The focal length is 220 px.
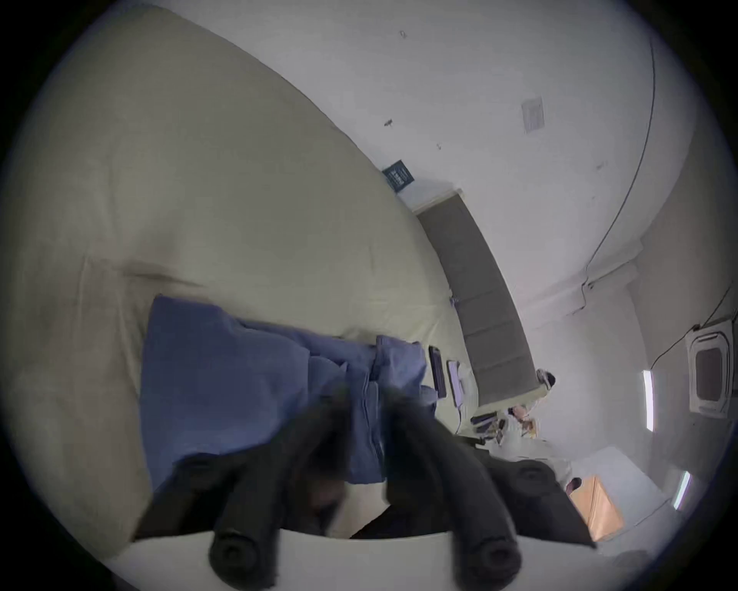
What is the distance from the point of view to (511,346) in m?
0.800

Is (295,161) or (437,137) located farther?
(437,137)

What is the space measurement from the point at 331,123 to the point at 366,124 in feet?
0.590

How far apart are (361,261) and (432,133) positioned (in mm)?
923

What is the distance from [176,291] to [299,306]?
134 mm

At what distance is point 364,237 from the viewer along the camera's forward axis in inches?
18.43

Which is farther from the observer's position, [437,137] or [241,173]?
[437,137]

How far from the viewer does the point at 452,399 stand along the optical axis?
62.4cm

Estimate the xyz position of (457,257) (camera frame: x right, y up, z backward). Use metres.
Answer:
(0.453, 0.197, -1.047)

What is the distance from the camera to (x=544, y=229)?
1730mm

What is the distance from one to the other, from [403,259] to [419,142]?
2.376 feet

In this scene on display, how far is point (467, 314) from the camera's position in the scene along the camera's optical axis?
36.95 inches

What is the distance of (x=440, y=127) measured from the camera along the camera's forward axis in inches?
32.58

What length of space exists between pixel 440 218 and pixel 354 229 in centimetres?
90.4

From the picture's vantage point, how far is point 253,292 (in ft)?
0.628

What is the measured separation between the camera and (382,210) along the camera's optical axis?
681 mm

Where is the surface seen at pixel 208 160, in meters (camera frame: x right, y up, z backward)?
(-0.188, 0.159, -0.176)

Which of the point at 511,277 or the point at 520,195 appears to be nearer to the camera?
the point at 520,195

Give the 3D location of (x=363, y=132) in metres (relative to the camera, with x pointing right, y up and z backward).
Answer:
(-0.026, 0.753, -0.818)

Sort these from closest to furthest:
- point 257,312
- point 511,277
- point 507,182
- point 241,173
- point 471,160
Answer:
point 257,312, point 241,173, point 471,160, point 507,182, point 511,277

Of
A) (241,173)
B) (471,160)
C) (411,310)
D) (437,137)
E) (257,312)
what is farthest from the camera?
(471,160)

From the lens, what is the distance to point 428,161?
101.7 cm

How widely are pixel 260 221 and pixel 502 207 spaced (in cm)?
176.6
